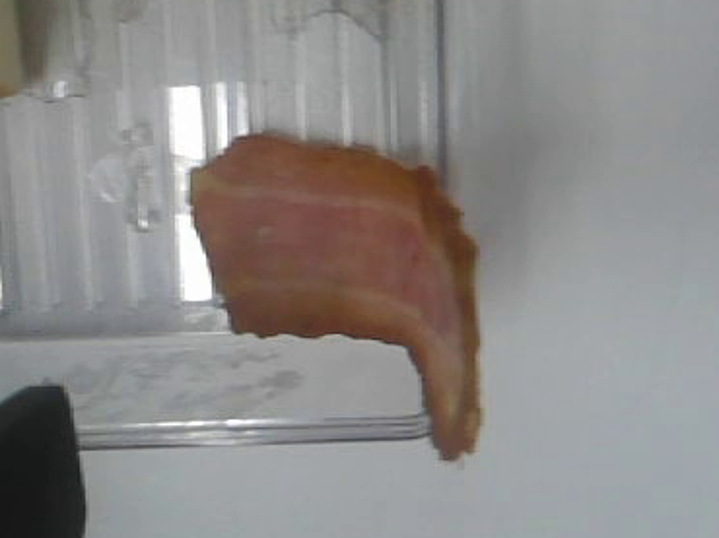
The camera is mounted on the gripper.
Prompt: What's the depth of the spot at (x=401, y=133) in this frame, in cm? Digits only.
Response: 23.9

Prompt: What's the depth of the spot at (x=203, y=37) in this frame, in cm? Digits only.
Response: 24.2

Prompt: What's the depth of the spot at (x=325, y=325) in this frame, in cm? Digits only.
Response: 24.5

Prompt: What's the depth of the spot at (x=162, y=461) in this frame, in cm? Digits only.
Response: 26.6

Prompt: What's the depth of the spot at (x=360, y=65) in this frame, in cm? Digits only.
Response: 23.8

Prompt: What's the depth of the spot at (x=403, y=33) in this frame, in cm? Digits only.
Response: 23.5

